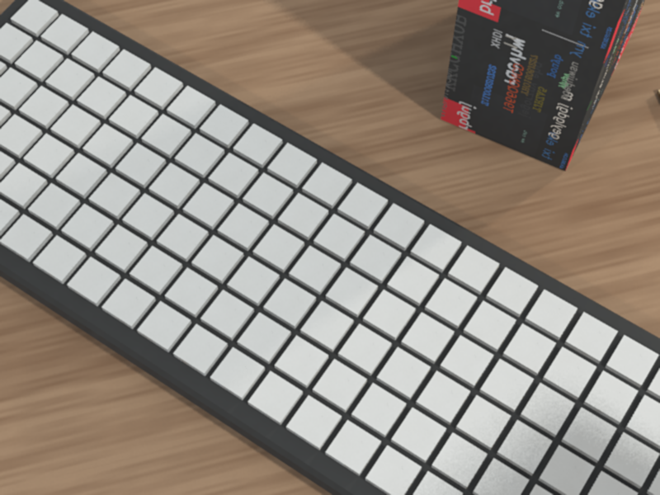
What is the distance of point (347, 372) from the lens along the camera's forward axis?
1.543ft

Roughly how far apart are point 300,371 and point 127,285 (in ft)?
0.277

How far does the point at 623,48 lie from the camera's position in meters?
0.554

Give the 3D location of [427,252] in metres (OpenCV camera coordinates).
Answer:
(0.042, 0.002, 0.495)

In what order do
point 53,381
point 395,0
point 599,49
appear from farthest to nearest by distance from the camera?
point 395,0 → point 53,381 → point 599,49

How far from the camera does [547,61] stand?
47.6 centimetres

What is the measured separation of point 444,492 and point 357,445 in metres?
0.039

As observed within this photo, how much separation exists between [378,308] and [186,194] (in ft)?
0.331

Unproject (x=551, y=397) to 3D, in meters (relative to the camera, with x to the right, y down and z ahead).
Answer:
(0.090, 0.061, 0.465)

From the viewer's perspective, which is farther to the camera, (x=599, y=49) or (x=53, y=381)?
(x=53, y=381)

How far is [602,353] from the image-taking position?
0.474 metres

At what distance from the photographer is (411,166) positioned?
1.766 feet

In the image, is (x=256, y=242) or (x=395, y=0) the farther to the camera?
(x=395, y=0)

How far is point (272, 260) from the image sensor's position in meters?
0.494

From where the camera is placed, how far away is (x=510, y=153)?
1.776 feet

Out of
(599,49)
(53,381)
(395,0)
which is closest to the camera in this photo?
(599,49)

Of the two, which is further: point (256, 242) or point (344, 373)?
point (256, 242)

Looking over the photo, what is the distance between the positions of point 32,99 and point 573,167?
0.255m

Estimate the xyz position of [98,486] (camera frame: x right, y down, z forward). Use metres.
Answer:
(-0.095, 0.098, 0.469)

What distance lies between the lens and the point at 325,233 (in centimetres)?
50.0

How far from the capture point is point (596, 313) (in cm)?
48.5

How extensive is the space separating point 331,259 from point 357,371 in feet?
0.170

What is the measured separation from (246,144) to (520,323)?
0.483 ft
